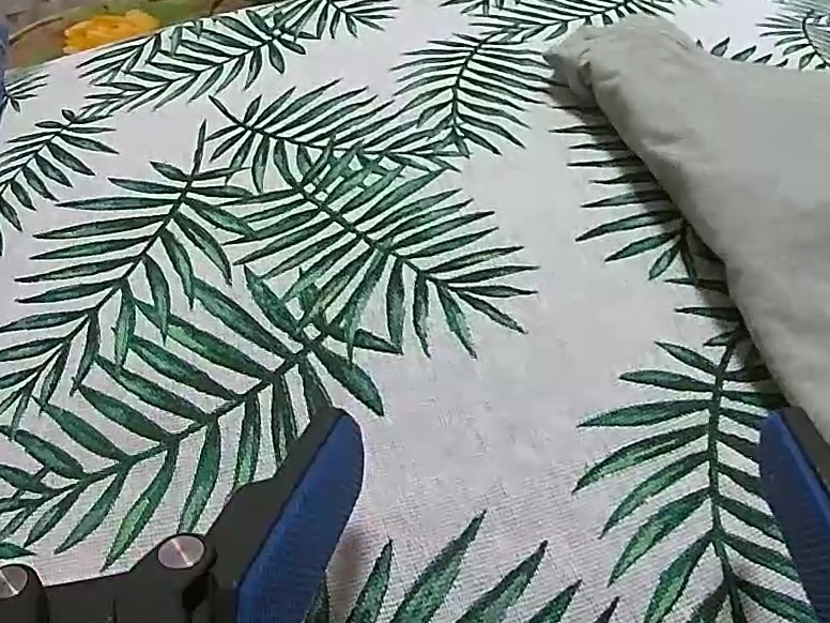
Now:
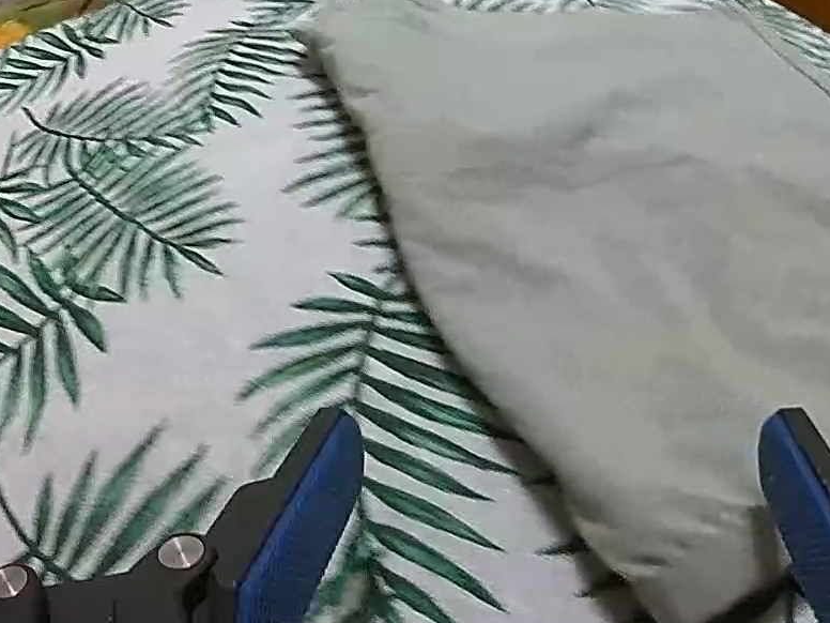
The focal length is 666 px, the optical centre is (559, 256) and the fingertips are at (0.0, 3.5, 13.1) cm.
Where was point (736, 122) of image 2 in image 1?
out of view
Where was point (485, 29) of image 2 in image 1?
[749, 80]
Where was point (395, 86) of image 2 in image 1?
[699, 134]
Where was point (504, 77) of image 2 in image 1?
[792, 136]
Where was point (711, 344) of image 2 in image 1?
out of view
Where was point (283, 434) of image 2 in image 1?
[640, 531]
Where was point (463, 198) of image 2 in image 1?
[799, 270]
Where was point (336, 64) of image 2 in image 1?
[624, 101]
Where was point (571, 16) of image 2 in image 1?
[816, 75]
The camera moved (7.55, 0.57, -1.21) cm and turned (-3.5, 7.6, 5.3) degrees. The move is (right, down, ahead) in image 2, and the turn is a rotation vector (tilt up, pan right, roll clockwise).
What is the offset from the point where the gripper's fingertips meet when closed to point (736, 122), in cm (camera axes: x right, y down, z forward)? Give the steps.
Same point in image 1: out of view, so can't triangulate
Estimated depth ≈ 27.1 cm
Right of the camera ≈ 7.5 cm
Down from the camera ≈ -5.7 cm
From the fingertips = (right, down, depth) − fingertips = (7.5, -5.7, 27.1) − (0.0, 3.5, 13.1) = (7.5, -9.2, 14.0) cm
Between the fingers? no
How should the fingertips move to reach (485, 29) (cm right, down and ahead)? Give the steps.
Same point in image 1: (749, 80)
Lens distortion: too large to triangulate
Estimated depth ≈ 29.8 cm
Right of the camera ≈ -3.5 cm
Down from the camera ≈ -10.7 cm
From the fingertips = (right, down, depth) − fingertips = (-3.5, -10.7, 29.8) − (0.0, 3.5, 13.1) = (-3.5, -14.2, 16.7) cm
Between the fingers? no
